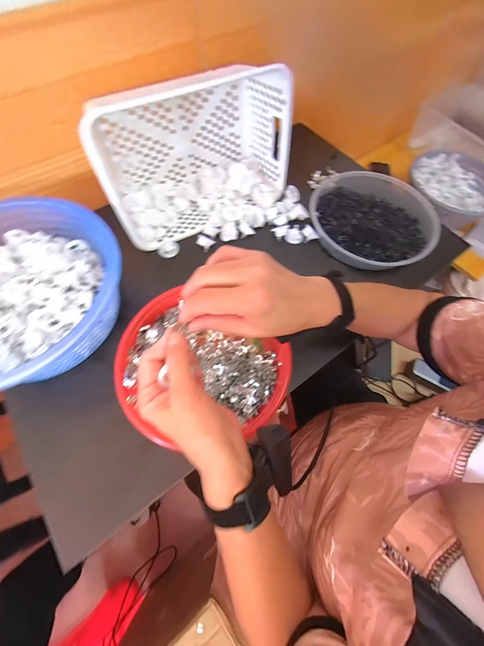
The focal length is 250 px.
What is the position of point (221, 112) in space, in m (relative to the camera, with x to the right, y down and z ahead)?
(-0.037, -0.383, 0.461)

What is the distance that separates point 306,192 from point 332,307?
571 mm

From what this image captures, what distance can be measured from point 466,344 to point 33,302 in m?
0.544

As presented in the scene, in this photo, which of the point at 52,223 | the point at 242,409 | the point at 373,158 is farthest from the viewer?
the point at 373,158

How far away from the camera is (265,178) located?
0.532 metres

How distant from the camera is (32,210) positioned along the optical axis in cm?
37.5

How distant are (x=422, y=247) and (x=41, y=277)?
0.624m

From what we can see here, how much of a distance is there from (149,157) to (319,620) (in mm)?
645

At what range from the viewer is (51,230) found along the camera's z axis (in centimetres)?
40.4

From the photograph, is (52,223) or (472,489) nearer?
(472,489)

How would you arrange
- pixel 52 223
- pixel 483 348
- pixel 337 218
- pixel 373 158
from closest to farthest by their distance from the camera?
pixel 483 348, pixel 52 223, pixel 337 218, pixel 373 158

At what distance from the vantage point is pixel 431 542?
166mm

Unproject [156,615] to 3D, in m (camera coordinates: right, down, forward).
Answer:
(-0.191, 0.653, 0.567)

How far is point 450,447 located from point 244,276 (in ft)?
0.656

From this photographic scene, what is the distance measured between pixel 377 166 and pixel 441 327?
105.4cm

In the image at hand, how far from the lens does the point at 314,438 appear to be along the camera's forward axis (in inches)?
15.92

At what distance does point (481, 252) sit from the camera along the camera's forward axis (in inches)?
30.77

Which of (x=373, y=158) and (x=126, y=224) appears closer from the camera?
(x=126, y=224)

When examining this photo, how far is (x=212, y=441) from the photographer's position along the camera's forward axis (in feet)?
0.675

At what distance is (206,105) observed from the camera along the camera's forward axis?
17.50 inches

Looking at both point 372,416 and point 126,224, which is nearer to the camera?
point 372,416

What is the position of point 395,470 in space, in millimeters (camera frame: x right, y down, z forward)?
(147, 141, 243)

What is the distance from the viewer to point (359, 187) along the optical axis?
0.525m
